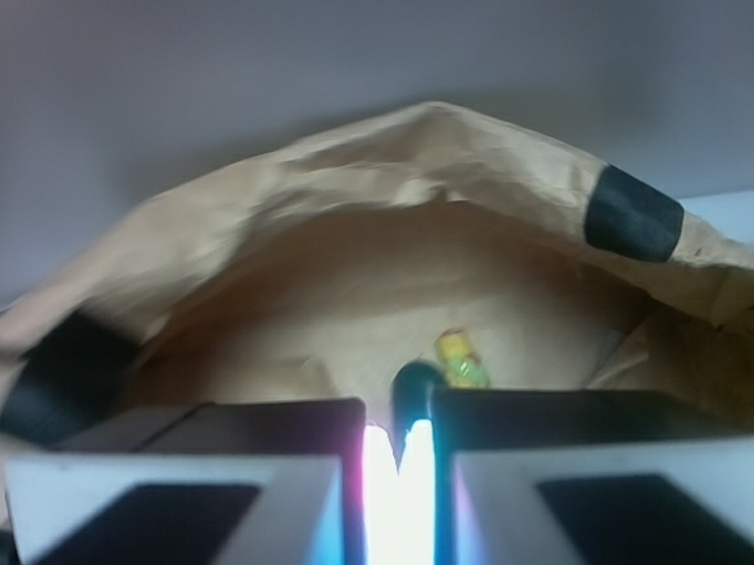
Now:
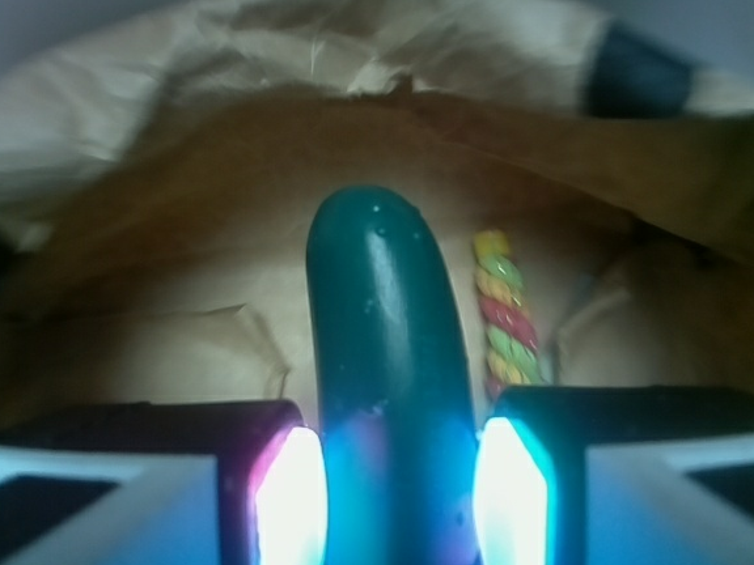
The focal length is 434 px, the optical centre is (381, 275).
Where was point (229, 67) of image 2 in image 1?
[303, 199]
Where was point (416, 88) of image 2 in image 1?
[450, 198]
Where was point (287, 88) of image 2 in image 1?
[346, 207]
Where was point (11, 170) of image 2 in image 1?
[141, 287]
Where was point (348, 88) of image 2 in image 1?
[393, 201]
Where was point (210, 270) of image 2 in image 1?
[279, 323]
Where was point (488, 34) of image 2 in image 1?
[509, 173]
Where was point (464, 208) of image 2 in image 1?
[500, 270]
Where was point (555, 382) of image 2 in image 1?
hidden
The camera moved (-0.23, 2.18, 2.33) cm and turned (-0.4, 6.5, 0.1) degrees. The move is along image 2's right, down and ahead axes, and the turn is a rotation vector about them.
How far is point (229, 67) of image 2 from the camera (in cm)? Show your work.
Match in image 1: (303, 199)
Lens distortion: small
With the camera's turn undone = (303, 199) rotated by (0.4, -6.5, -0.1) degrees = (251, 194)
Shift in y = 194 − 67 = 127 px
Pixels from centre = 194 − 275 = -81 px
Depth = (focal length × move down − pixels from centre × move ahead) / shift = (434 × 2.18 − (-81) × 2.33) / 127 = (946.12 − (-188.73)) / 127 = 1134.85 / 127 = 8.9 cm
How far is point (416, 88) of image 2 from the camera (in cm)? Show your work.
Match in image 1: (450, 198)
Lens distortion: small
With the camera's turn undone = (450, 198) rotated by (0.4, -6.5, -0.1) degrees = (400, 196)
Shift in y = 196 − 88 = 108 px
Pixels from centre = 196 − 275 = -79 px
Depth = (focal length × move down − pixels from centre × move ahead) / shift = (434 × 2.18 − (-79) × 2.33) / 108 = (946.12 − (-184.07)) / 108 = 1130.19 / 108 = 10.5 cm
